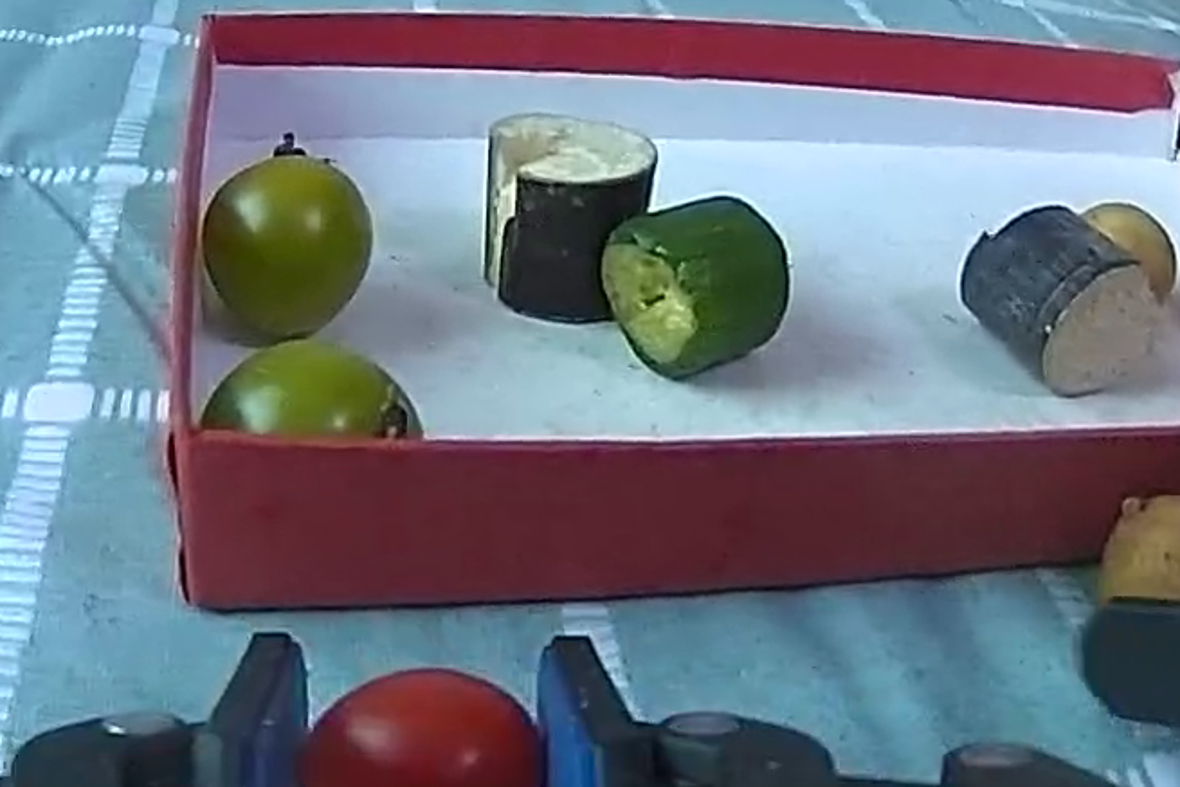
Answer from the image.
> Which wording, closer to or farther from, turns 'the green tomato seen at column 289, row 235 is ___ the lens than the small red tomato seen at column 420, row 771' into a correct statement?
farther from
> Turn the image a quarter turn counterclockwise. Which of the small red tomato seen at column 420, row 771 or the green tomato seen at column 289, row 235 would then be further left?
the green tomato
> Stretching a string straight from the camera to each, which of the small red tomato seen at column 420, row 771 or the green tomato seen at column 289, row 235 needs less string?
the small red tomato
